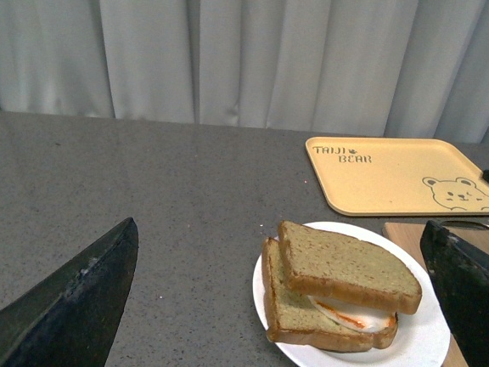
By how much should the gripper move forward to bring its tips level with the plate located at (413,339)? 123 mm.
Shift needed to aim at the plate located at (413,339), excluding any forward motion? Right by 155 mm, then down by 245 mm.
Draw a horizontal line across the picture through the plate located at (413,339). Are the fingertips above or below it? Above.
